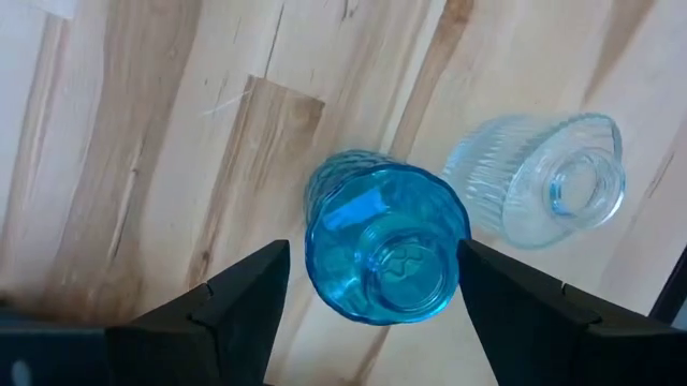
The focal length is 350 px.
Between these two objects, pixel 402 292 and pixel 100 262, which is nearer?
pixel 402 292

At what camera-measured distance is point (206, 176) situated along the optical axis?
196 millimetres

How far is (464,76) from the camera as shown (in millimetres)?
202

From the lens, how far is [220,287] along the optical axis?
0.07m

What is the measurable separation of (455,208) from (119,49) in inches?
7.20

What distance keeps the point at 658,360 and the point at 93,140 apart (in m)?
0.23

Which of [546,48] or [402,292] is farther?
[546,48]

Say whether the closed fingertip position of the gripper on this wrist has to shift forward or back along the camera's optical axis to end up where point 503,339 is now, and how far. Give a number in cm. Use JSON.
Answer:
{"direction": "back", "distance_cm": 2.9}

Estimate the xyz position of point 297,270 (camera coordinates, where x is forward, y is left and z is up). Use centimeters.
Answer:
(21.5, 3.0, -4.6)

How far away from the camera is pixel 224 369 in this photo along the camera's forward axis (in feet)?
0.20

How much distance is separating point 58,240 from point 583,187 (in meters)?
0.26

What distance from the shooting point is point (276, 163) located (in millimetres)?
199

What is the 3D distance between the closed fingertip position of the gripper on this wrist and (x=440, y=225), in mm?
24

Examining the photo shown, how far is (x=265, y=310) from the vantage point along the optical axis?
82 mm

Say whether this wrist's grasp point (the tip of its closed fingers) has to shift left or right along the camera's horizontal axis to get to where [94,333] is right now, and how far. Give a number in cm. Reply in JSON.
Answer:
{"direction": "left", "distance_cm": 3.5}

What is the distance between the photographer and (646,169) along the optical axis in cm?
22.9

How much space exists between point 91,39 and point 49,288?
0.464 ft

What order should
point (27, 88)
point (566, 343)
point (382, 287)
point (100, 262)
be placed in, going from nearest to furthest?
1. point (566, 343)
2. point (382, 287)
3. point (27, 88)
4. point (100, 262)

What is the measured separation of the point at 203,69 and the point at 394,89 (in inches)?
4.13

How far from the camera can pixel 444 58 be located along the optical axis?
19.9cm

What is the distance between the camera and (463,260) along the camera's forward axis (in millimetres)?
99

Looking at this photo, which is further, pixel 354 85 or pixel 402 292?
pixel 354 85

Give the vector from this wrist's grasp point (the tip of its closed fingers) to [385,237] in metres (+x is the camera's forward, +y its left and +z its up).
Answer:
(0.003, -0.003, 0.006)

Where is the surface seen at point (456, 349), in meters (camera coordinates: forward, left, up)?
(0.241, -0.077, -0.107)

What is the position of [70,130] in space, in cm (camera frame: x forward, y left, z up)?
(18.2, 14.6, 3.5)

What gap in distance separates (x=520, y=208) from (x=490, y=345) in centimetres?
7.8

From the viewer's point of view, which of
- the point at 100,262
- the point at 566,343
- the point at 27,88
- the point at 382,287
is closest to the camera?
the point at 566,343
